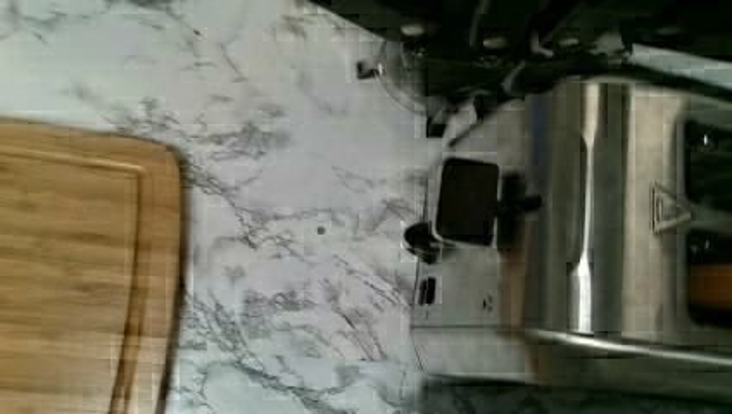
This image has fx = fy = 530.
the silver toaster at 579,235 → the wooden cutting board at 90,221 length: 28.4 cm
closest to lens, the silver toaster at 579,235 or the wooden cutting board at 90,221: the silver toaster
